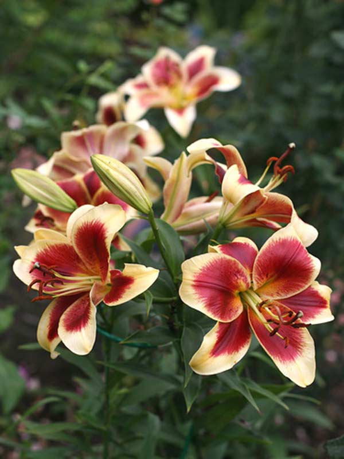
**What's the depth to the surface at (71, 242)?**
103.4 centimetres.

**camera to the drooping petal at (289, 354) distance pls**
99.5 centimetres.

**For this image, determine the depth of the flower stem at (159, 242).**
103.1 centimetres.

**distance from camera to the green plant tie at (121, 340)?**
114.5 centimetres.

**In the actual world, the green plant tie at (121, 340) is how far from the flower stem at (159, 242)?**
17.8 centimetres.

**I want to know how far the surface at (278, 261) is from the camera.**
100.3 centimetres.

